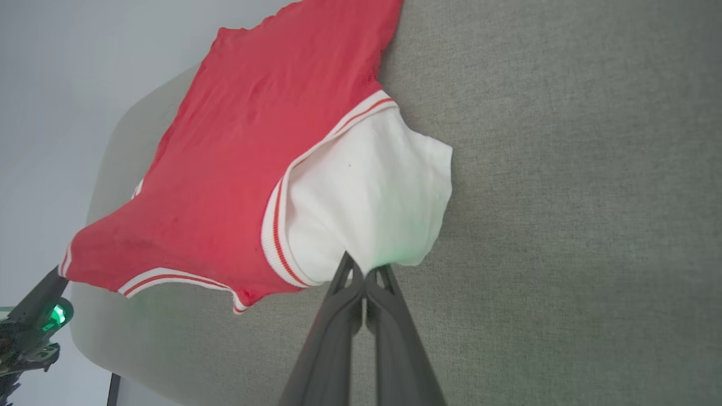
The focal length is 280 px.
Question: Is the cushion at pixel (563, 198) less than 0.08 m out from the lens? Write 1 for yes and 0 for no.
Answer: 0

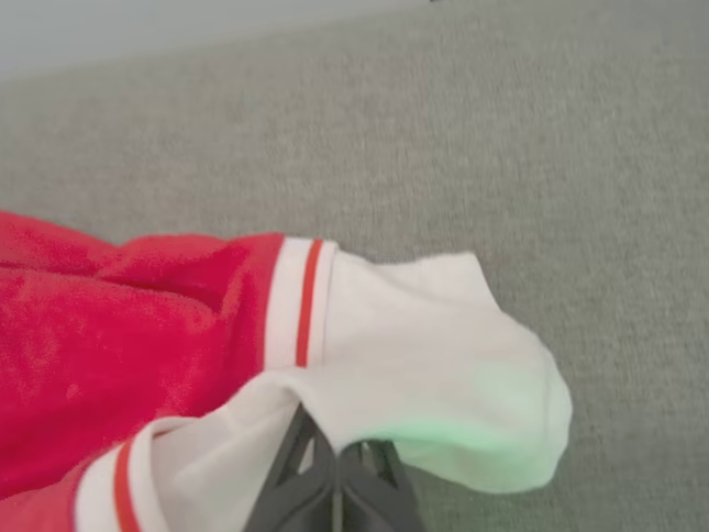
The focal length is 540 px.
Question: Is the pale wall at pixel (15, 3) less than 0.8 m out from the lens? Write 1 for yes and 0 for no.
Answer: 1

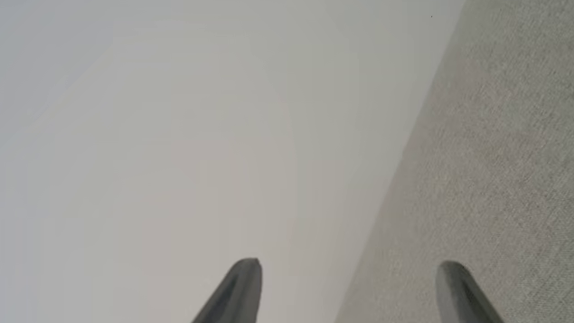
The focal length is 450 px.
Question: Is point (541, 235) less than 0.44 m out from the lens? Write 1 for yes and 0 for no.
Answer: 1

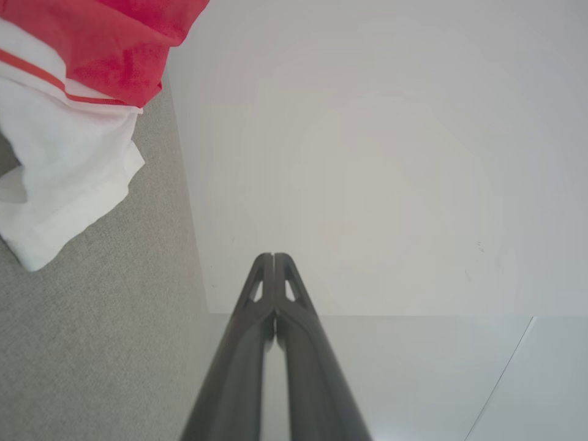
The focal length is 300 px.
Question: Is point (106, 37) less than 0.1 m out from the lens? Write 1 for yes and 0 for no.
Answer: 0

